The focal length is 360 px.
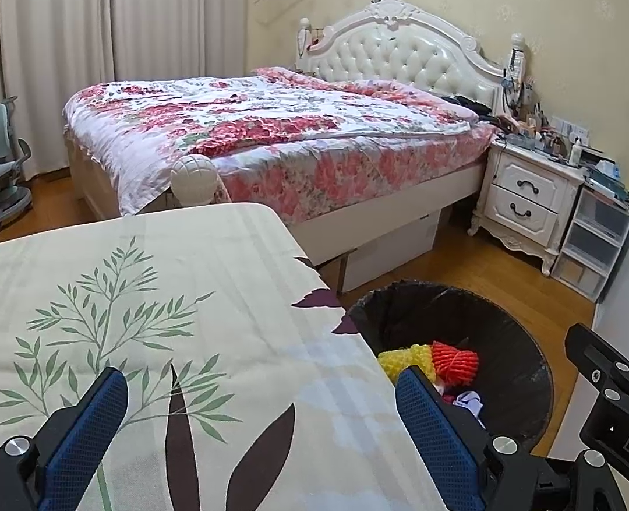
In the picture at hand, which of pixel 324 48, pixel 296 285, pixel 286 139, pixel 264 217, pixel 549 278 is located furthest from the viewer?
pixel 324 48

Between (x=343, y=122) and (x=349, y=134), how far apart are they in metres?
0.078

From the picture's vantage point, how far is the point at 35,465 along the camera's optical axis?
0.171 ft

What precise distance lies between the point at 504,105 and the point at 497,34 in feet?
1.564

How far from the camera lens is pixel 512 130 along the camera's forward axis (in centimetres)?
173.9

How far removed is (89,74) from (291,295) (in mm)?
2857

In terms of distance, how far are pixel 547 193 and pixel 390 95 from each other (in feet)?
3.253

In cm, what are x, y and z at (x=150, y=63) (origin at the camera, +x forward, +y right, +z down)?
(244.3, -128.6, -162.1)

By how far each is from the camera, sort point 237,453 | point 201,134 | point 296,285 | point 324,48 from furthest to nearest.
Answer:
1. point 324,48
2. point 201,134
3. point 296,285
4. point 237,453

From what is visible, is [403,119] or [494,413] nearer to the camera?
[494,413]

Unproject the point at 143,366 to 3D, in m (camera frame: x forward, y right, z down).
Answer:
(0.230, -0.122, 0.080)

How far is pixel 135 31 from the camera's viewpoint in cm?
222.4

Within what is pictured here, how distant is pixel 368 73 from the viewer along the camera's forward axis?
2.420 m

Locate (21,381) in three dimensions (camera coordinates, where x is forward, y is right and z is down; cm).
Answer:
(19.1, -21.7, 9.4)

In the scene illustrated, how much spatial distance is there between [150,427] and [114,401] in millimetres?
122

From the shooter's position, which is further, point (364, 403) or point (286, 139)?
point (286, 139)

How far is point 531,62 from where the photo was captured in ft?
5.415

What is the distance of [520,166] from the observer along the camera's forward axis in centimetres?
158.1

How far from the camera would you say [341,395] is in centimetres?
23.8

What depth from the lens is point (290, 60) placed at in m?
2.995

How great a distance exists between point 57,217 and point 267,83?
1.631 meters

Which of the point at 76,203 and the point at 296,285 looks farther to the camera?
the point at 76,203

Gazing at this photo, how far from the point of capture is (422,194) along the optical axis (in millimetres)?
1369
